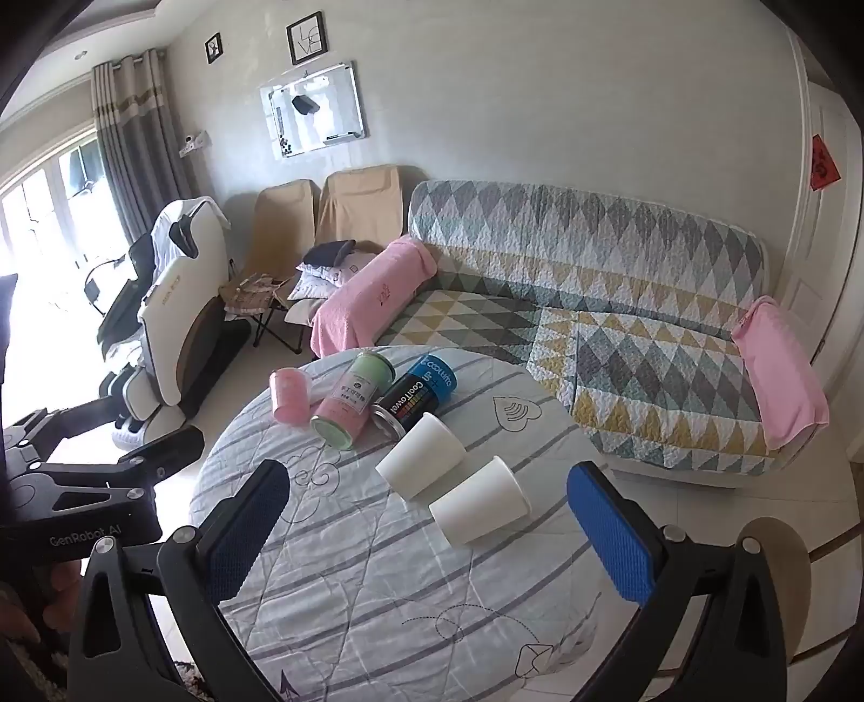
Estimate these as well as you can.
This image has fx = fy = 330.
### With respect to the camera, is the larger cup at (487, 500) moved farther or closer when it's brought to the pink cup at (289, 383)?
Farther.

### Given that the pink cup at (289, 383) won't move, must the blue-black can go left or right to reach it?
Left.

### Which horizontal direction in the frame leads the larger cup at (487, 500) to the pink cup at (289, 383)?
Left.

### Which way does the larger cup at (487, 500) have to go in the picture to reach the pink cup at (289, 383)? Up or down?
Up.

